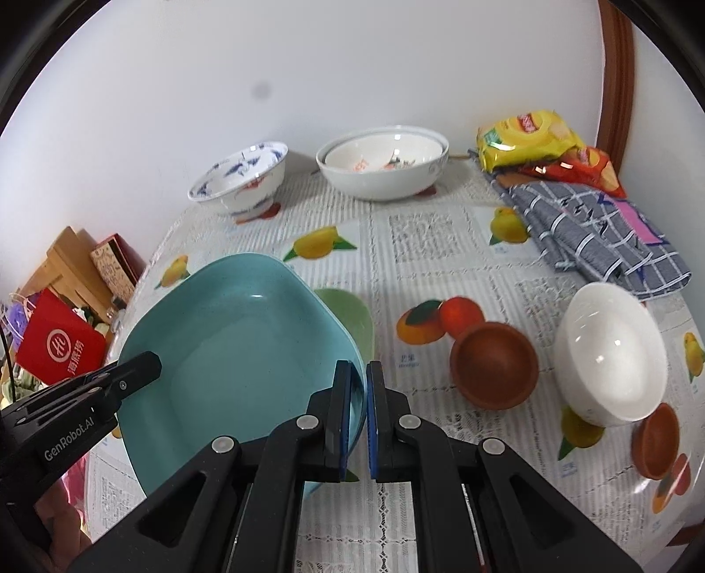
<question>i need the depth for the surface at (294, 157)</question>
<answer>~45.5cm</answer>
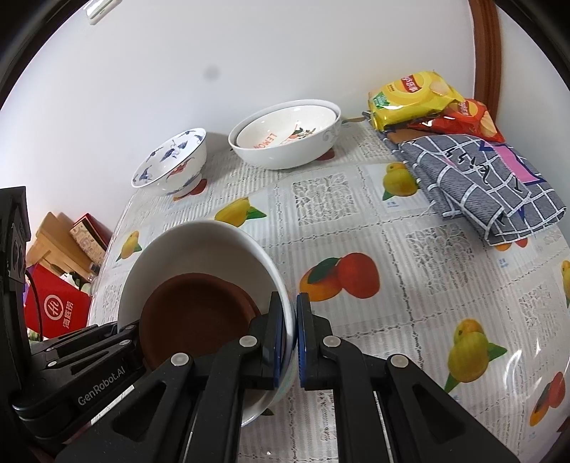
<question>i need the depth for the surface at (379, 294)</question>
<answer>~20.1cm</answer>
